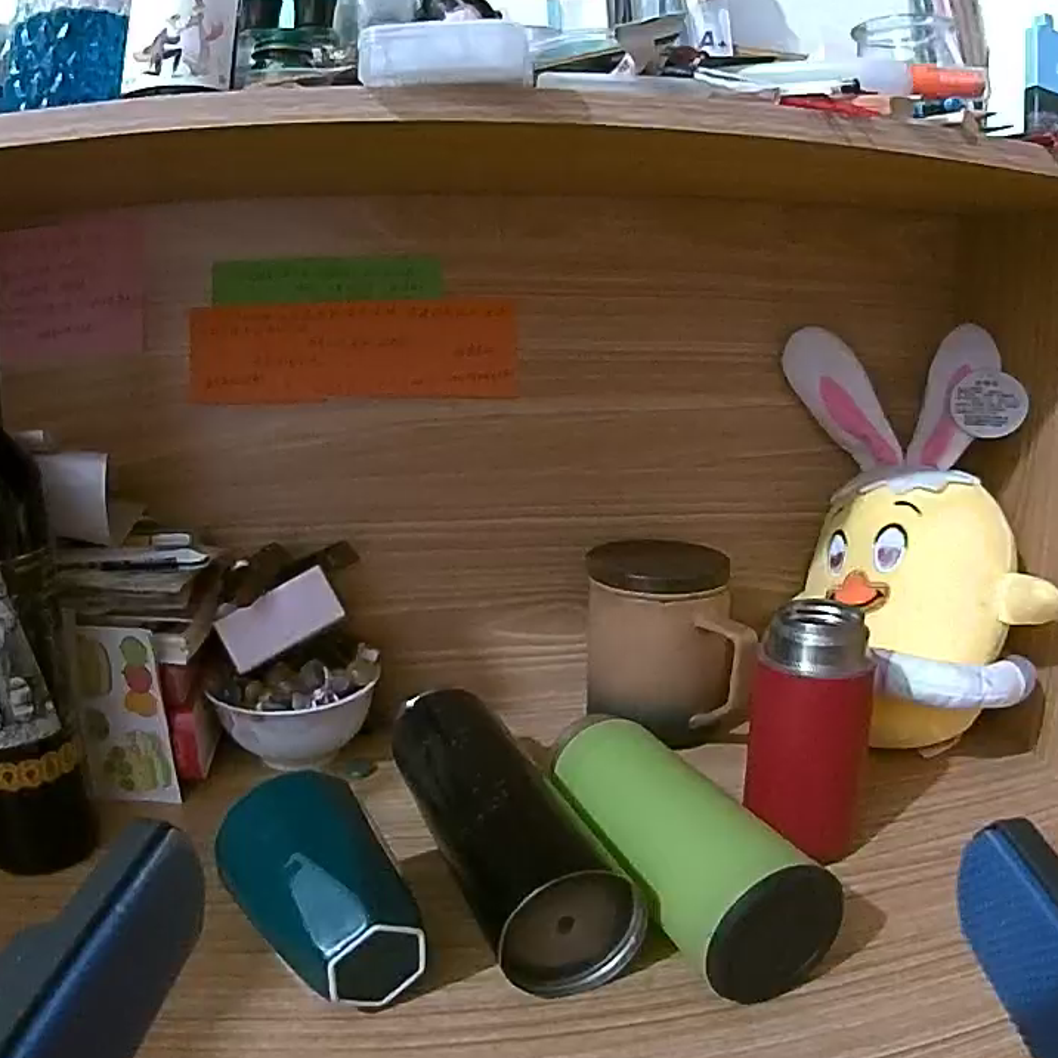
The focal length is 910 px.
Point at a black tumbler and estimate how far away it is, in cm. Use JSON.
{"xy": [562, 918], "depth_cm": 34.3}
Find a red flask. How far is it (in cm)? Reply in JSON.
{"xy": [816, 677], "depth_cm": 40.5}
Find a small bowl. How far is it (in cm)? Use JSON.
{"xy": [282, 738], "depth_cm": 49.2}
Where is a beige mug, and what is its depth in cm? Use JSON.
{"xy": [668, 650], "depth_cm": 53.7}
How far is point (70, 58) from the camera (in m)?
0.306
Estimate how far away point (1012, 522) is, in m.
0.566
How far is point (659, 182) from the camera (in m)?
0.486
